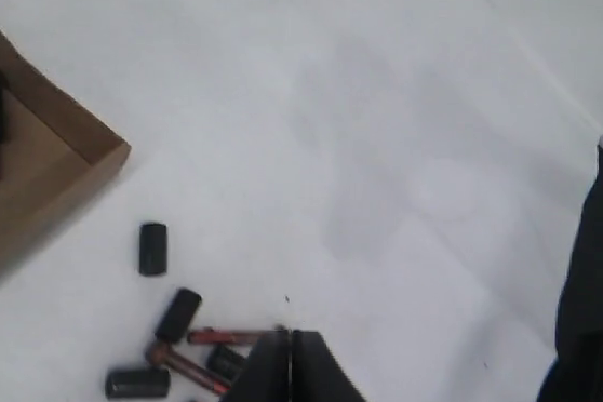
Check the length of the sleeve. 36 mm
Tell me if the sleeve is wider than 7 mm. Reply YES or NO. YES
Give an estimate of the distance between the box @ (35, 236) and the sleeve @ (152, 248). 69 mm
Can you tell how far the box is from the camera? 294 mm
